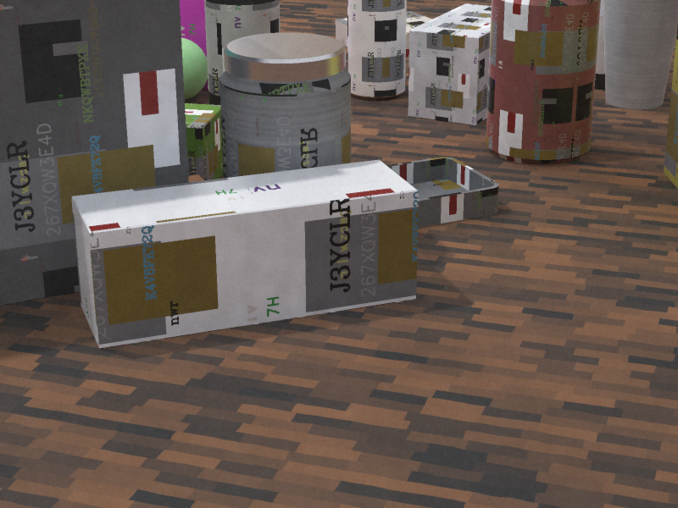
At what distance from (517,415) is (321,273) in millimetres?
158

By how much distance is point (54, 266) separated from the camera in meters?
0.783

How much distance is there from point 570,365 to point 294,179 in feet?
0.647

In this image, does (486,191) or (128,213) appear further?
(486,191)

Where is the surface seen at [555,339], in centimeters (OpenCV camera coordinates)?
(12.1, 4.8, 73.3)

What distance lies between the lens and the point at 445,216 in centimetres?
90.1

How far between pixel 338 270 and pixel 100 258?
0.139 metres

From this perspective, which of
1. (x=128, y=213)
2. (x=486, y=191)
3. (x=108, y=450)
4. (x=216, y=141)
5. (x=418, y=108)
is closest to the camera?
(x=108, y=450)

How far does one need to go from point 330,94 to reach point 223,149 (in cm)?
8.1

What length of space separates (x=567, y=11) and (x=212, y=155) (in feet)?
0.930

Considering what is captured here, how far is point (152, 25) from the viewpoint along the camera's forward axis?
0.756 m

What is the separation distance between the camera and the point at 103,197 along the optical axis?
74.7cm

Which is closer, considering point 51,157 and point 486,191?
point 51,157

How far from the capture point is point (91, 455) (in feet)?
2.037

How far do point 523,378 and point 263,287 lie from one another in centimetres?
15.8

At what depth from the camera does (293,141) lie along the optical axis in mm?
787

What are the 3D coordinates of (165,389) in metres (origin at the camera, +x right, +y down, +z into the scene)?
(-0.090, 0.070, 0.681)

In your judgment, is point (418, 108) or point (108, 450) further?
point (418, 108)

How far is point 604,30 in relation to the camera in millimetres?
1156

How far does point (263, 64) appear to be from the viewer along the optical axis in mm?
774

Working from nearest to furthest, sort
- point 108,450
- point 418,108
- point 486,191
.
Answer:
point 108,450 → point 486,191 → point 418,108

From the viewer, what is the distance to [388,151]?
1.052 m

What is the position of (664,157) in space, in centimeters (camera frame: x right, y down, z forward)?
(25.7, -7.6, 103.2)
